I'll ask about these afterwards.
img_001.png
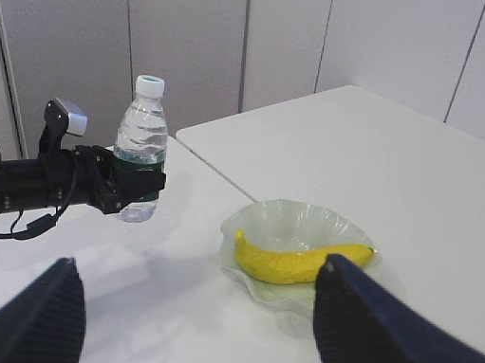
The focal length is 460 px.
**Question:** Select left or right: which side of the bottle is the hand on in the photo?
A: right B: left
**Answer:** A: right

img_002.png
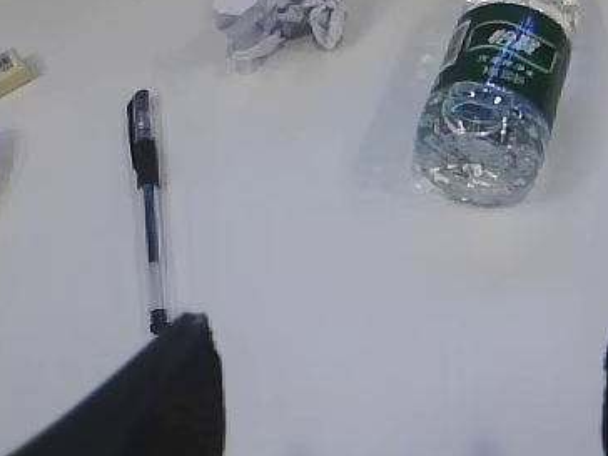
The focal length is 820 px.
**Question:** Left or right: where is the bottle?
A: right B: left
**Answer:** A: right

